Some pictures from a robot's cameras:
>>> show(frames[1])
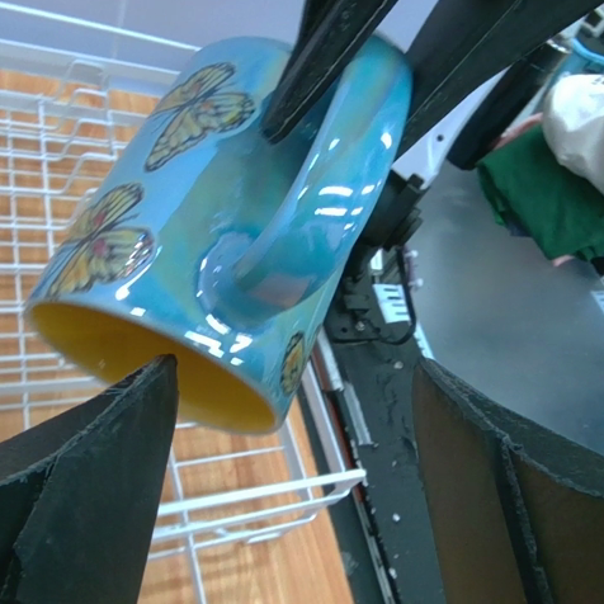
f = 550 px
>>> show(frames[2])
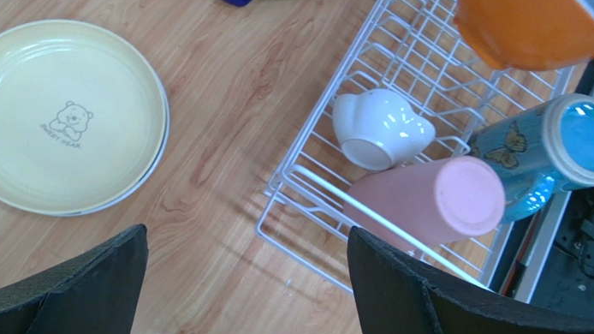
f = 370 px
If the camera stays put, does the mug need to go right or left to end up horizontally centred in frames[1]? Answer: right
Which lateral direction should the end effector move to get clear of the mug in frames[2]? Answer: left
